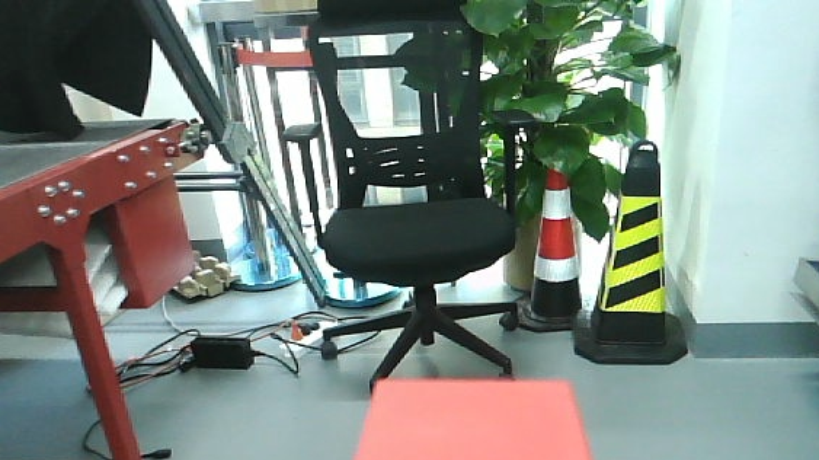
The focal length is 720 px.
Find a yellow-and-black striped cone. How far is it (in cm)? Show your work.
Position in the image: (630, 328)
Endpoints: (630, 152), (630, 363)
Apparent size = 363 − 152 = 211 px
True size ≈ 60.2 cm
Distance from the camera = focal length × true size ÷ apparent size = 720 × 60.2 ÷ 211 = 205.4 cm
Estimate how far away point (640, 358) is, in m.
2.105
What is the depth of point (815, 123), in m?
1.796
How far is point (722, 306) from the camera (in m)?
2.046
